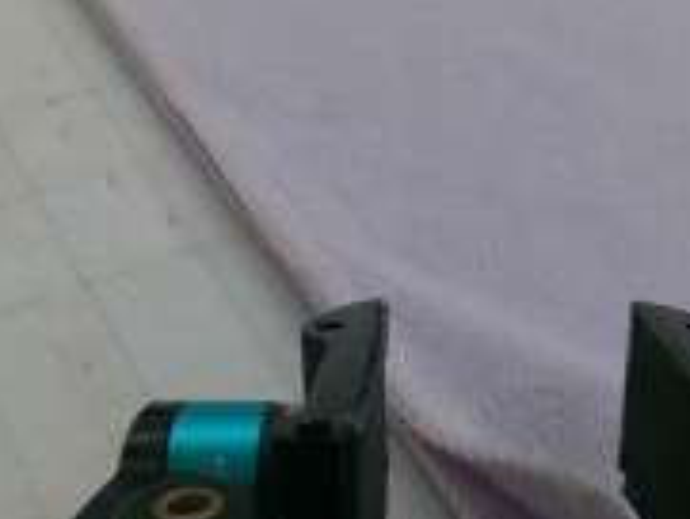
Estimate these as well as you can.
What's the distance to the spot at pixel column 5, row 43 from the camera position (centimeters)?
18.2 centimeters
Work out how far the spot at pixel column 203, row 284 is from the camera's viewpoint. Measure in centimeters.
14.5 centimeters
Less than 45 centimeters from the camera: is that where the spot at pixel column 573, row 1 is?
Yes
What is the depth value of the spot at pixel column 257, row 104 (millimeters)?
181 millimeters
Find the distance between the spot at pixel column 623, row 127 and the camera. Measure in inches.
7.8 inches
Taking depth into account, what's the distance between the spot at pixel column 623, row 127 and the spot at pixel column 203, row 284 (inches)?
4.4 inches
